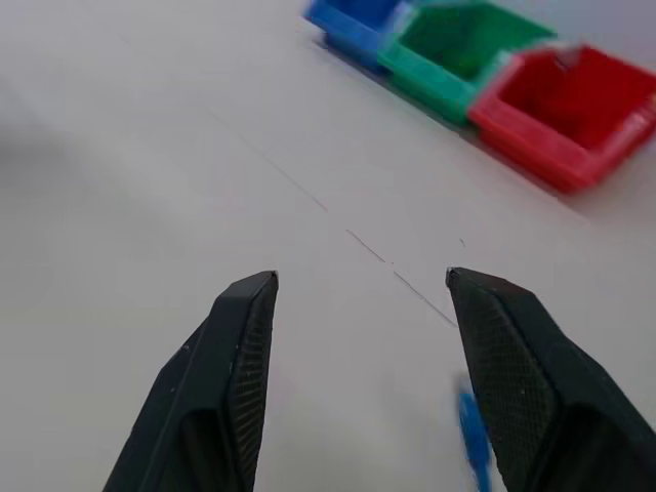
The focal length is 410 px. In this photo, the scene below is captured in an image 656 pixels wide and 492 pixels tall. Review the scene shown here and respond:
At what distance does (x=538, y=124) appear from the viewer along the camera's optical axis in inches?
13.86

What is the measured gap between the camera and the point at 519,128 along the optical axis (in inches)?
14.05

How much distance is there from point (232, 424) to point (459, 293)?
59 millimetres

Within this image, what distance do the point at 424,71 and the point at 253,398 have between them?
1.319 feet

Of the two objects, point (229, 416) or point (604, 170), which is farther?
point (604, 170)

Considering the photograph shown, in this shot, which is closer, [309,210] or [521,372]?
[521,372]

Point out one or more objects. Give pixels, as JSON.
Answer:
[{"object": "blue plug", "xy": [474, 439]}]

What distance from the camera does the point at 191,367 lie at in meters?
0.064

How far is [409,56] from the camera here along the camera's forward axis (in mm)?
409

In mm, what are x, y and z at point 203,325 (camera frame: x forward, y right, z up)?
(74, -22, -15)

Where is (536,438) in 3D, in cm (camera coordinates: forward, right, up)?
(6.2, 3.3, -3.0)

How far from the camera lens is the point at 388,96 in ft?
1.380

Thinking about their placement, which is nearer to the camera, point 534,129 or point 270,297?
point 270,297

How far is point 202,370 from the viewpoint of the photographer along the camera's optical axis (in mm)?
63

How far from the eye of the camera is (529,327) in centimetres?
6.8

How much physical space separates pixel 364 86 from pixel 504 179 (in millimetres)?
174

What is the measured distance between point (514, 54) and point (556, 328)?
38.7 cm

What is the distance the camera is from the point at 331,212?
276 mm
